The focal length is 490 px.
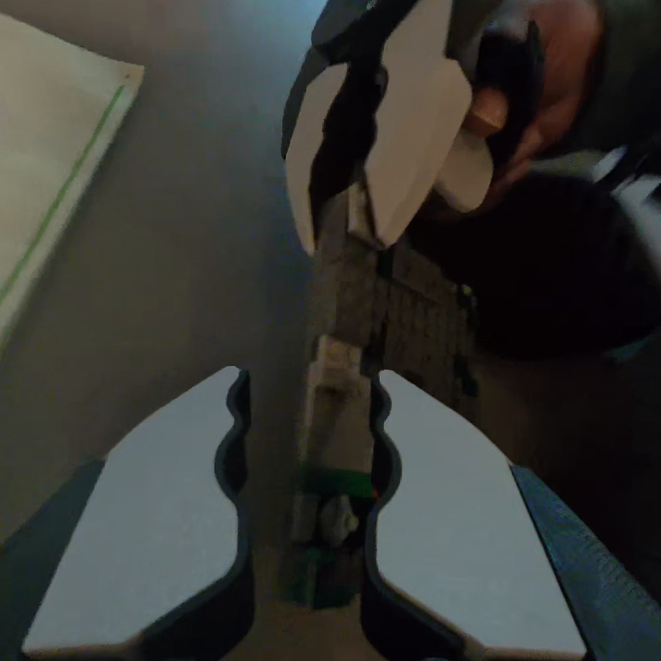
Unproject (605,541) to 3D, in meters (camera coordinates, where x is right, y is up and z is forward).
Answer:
(0.122, -0.095, 0.208)

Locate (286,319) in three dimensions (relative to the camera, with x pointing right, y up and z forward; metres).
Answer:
(-0.023, 0.002, 0.253)

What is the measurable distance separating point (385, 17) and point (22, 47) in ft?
0.65

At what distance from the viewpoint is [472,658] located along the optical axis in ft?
0.19

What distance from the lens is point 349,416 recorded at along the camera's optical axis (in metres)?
0.15

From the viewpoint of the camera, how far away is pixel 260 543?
0.19 metres

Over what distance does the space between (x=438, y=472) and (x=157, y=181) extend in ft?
0.77

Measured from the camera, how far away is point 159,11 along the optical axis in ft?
1.10

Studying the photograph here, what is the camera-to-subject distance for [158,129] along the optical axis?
0.944 feet

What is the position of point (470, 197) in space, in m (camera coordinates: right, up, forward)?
(0.052, 0.046, 0.196)

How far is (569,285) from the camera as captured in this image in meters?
0.31

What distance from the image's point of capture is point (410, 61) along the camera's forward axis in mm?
178

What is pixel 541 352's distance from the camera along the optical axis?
0.29 metres

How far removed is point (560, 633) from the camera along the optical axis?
5.9cm
